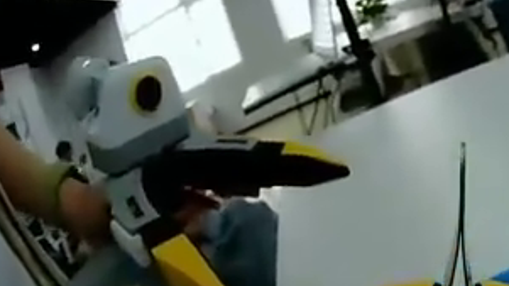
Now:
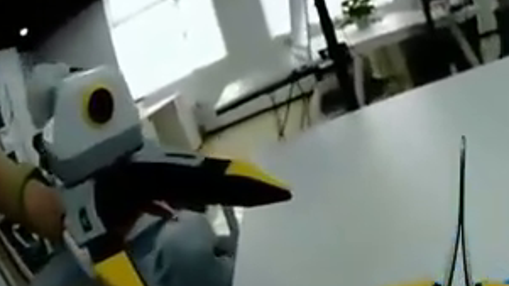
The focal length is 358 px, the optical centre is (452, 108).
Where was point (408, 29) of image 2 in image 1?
[423, 26]
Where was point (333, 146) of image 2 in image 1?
[358, 141]
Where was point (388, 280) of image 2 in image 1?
[428, 258]
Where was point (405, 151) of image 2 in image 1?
[434, 139]
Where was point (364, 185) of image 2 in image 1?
[396, 173]
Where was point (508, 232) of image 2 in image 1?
out of view
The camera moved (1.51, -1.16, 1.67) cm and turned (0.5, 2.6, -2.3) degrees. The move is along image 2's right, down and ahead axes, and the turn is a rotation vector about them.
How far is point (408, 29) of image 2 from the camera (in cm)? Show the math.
In image 1: (423, 26)
Lens distortion: small
With the camera's turn undone = (423, 26) rotated by (-0.5, -2.6, 2.3) degrees = (410, 27)
Parallax in x = 410 − 408 = 2 px, too small to triangulate
Depth ≈ 200.2 cm
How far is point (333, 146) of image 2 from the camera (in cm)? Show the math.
In image 1: (358, 141)
Lens distortion: small
With the camera's turn undone = (358, 141) rotated by (-0.5, -2.6, 2.3) degrees = (339, 140)
Parallax in x = 339 − 333 = 6 px, too small to triangulate
Depth ≈ 56.8 cm
